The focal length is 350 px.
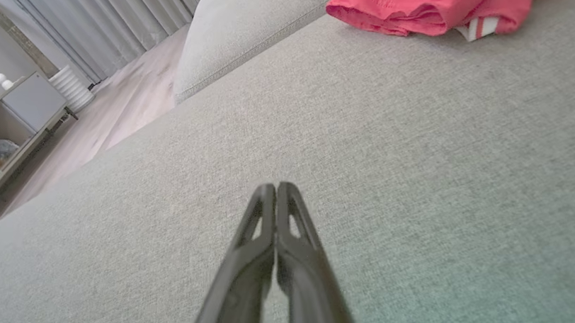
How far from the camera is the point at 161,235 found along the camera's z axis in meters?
0.234

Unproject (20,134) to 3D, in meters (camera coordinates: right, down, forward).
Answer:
(-1.939, -0.199, 2.427)

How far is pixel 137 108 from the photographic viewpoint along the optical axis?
2.131m

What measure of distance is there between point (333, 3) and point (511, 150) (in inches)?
8.23

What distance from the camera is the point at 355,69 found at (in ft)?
0.855

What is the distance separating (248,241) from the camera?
0.270 feet

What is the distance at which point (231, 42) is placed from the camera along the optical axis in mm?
644

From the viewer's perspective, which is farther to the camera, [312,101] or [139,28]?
[139,28]

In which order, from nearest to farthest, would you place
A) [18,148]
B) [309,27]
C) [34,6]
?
[309,27] → [18,148] → [34,6]

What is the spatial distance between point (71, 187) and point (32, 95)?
274.3 centimetres

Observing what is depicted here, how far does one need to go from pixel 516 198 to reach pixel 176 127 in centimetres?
30.8

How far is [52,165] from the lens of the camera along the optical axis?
2198 millimetres

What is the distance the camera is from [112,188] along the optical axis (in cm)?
32.8

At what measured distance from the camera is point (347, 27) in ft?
1.088

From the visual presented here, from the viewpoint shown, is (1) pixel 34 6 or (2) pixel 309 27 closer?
(2) pixel 309 27

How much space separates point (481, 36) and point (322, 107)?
0.106 metres

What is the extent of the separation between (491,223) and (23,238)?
1.459ft

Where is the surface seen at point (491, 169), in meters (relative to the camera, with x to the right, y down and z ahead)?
(0.089, 0.004, 0.156)

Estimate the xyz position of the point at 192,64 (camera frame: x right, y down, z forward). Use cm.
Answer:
(-18.6, -19.1, 67.9)

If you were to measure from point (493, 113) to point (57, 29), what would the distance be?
4.315m

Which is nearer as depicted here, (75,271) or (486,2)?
(486,2)

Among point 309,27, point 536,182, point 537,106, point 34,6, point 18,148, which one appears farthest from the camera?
point 34,6

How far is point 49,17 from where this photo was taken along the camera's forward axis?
3381 mm
